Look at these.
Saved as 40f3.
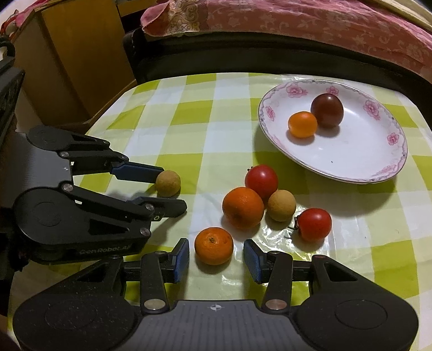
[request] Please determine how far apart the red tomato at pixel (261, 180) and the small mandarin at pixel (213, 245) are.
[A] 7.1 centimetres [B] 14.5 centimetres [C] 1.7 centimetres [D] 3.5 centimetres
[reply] [A]
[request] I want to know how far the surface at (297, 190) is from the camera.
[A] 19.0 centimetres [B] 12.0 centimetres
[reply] [A]
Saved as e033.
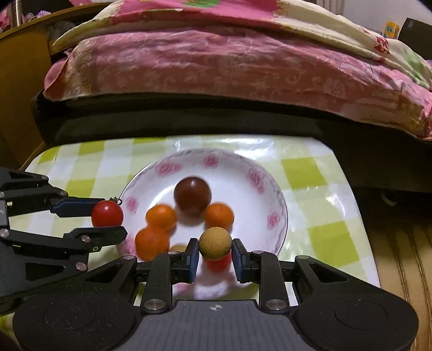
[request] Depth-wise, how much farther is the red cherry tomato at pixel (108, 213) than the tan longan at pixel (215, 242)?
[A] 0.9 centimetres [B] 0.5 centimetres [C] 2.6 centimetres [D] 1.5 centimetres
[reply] [C]
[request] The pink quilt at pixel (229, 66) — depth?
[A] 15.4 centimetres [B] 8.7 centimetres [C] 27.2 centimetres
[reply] [C]
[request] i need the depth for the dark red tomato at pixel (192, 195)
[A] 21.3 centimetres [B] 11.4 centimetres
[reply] [A]
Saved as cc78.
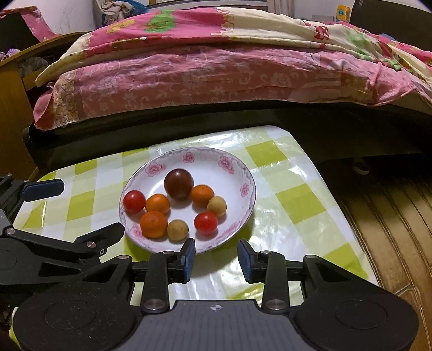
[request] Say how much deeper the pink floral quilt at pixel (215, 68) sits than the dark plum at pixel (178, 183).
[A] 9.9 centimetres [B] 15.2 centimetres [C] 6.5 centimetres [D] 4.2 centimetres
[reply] [C]
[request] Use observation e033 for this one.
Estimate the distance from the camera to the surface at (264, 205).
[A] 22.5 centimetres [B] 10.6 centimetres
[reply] [A]
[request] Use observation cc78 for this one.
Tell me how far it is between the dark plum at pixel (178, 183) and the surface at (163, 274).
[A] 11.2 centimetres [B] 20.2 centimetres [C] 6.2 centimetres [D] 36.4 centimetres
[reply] [B]
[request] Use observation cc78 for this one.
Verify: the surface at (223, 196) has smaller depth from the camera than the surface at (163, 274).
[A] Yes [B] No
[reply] [B]
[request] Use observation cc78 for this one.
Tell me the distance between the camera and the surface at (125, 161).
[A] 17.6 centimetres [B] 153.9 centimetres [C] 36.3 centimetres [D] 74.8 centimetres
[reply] [C]
